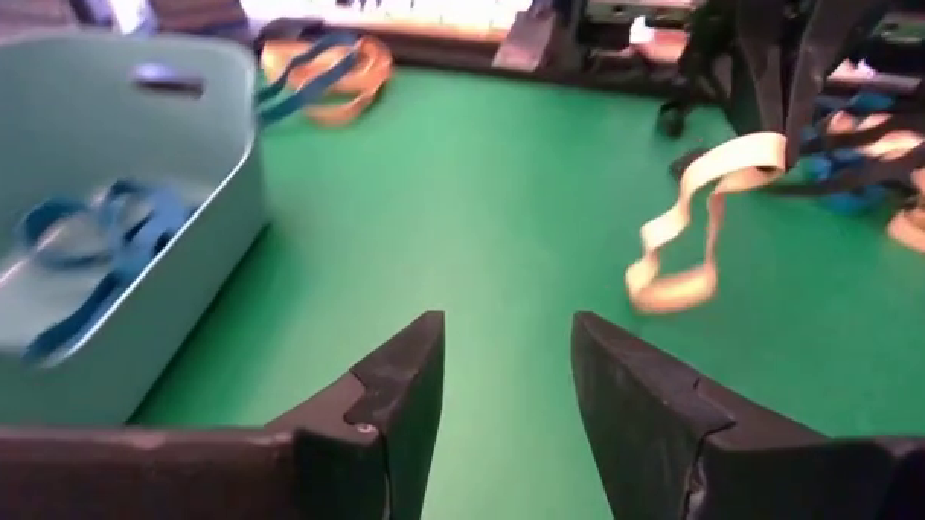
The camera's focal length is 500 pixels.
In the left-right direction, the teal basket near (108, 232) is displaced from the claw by 24 cm to the left.
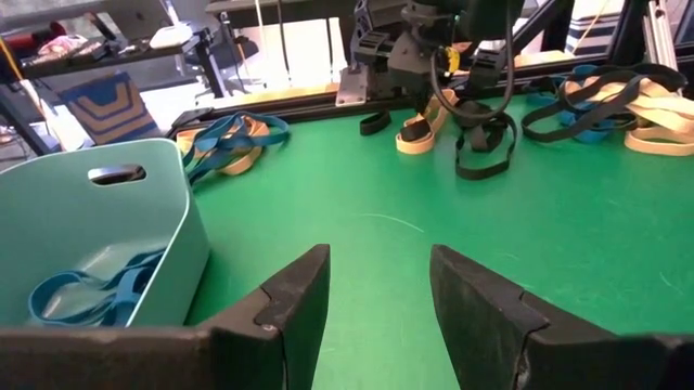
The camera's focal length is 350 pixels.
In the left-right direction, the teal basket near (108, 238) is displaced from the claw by 27 cm to the left.
